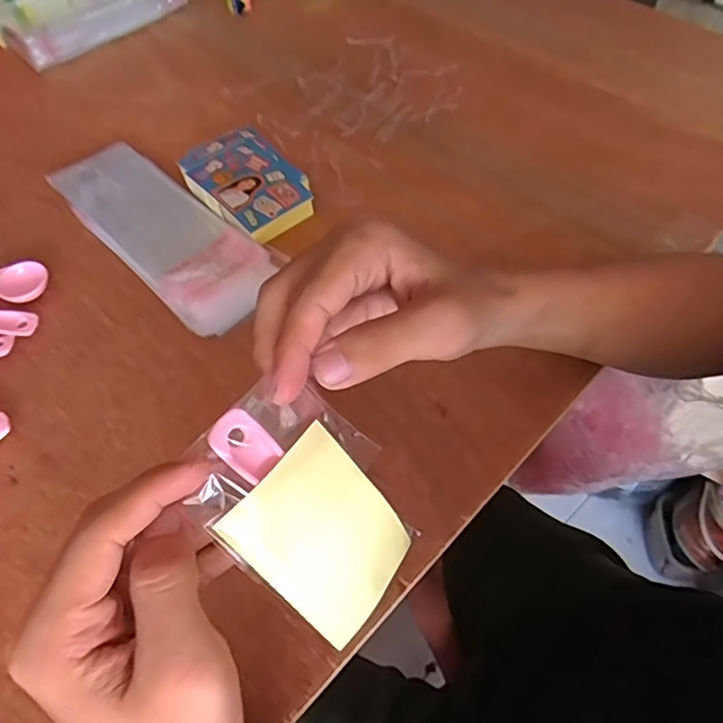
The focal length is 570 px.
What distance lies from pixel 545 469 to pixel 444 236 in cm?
37.6

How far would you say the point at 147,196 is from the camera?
0.486 m

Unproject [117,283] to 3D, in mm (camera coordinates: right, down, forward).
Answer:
(-188, -60, 443)

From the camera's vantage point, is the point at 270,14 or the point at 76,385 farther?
the point at 270,14

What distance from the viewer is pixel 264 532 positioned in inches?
9.21

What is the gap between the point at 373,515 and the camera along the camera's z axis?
0.854 ft

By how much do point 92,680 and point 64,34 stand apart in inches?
27.36

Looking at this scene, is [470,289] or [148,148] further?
[148,148]

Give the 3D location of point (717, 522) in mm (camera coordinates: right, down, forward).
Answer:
(617, 279, 991)

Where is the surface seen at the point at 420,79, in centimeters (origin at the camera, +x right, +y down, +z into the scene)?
(6.1, -29.1, 59.2)

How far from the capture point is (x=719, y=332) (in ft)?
1.141

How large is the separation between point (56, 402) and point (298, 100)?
0.378m

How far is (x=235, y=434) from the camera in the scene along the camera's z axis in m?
0.228

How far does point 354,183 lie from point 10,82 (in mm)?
425

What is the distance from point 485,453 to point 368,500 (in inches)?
4.67

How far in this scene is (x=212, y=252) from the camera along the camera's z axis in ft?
1.469

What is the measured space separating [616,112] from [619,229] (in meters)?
0.166

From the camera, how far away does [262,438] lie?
232mm

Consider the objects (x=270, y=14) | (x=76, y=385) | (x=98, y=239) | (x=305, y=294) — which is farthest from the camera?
(x=270, y=14)

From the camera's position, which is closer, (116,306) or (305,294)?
(305,294)

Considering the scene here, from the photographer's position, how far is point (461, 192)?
496 millimetres

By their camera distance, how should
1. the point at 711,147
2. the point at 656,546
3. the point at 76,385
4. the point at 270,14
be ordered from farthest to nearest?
the point at 656,546 → the point at 270,14 → the point at 711,147 → the point at 76,385

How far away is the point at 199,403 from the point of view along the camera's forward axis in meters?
0.379
